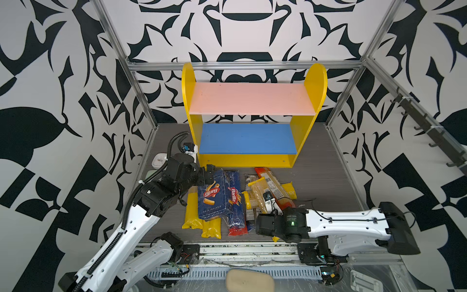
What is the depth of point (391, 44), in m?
0.79
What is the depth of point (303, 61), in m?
0.95
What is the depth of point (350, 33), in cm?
84.9
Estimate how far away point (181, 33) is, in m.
0.84
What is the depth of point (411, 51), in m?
0.71
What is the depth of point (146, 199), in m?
0.45
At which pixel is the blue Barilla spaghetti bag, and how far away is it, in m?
(235, 220), 0.782 m
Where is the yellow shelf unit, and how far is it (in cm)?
(251, 125), 126.7 cm
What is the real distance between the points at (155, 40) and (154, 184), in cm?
71.7
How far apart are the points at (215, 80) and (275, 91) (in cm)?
39.4
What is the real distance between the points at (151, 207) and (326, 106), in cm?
114.3
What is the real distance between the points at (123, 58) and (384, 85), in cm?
121.4
